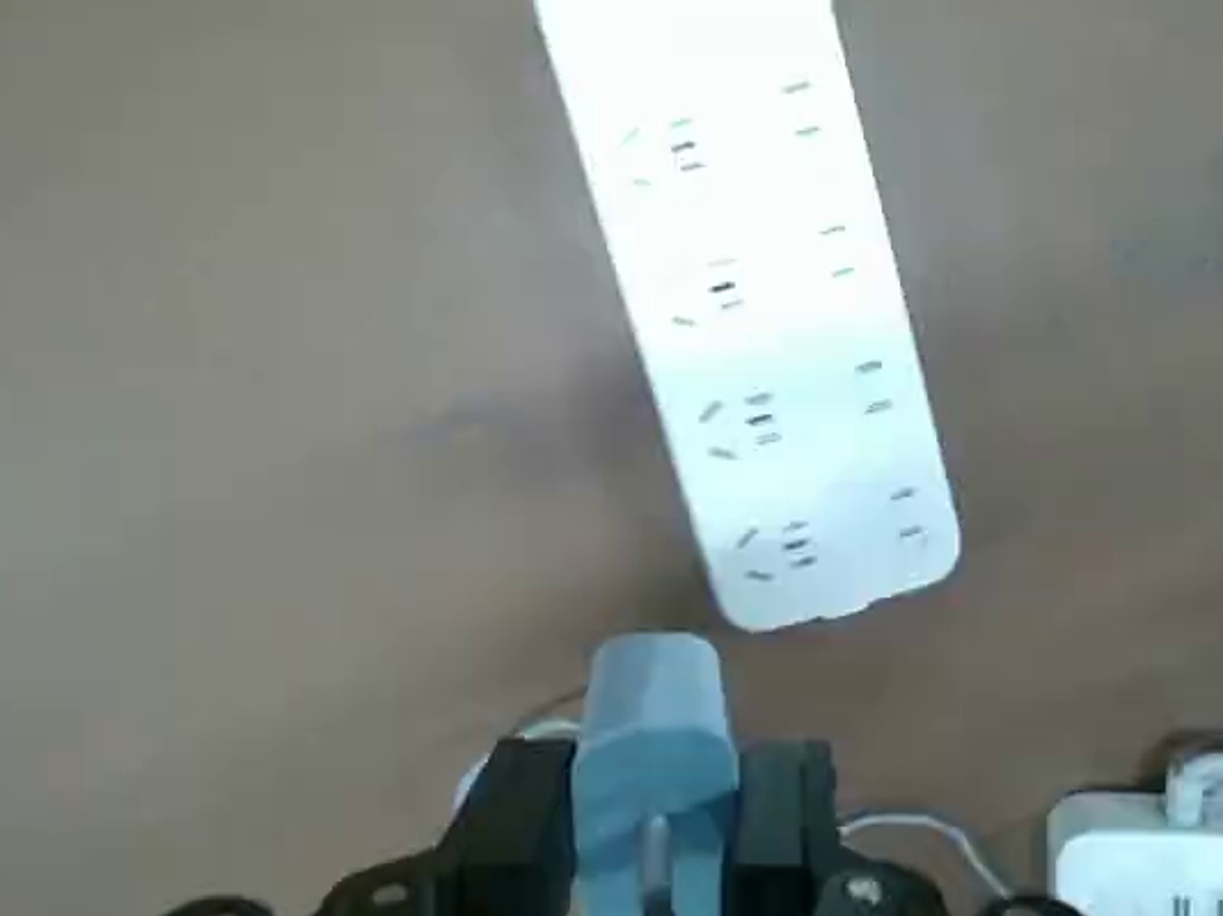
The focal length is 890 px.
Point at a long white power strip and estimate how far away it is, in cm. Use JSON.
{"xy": [695, 56], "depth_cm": 25.3}
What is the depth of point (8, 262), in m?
0.283
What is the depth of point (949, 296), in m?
0.290
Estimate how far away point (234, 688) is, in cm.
31.7
